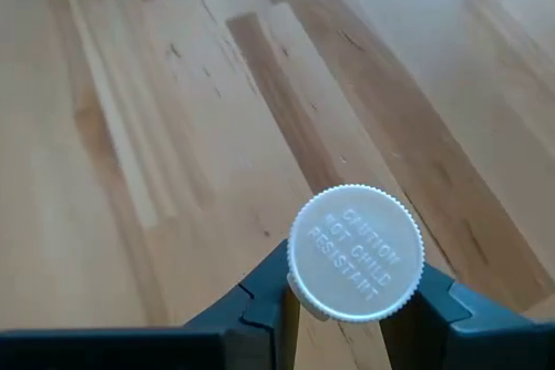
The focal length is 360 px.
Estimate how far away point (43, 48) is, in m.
0.223
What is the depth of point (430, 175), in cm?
19.6
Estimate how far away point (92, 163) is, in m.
0.195
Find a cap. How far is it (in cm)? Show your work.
Position in the image: (356, 244)
Endpoints: (356, 185), (356, 321)
Size in pixels = 321 - 185 = 136 px
Real size ~ 2.6 cm
Depth = focal length * real size / size in pixels = 360 * 2.6 / 136 = 6.9 cm
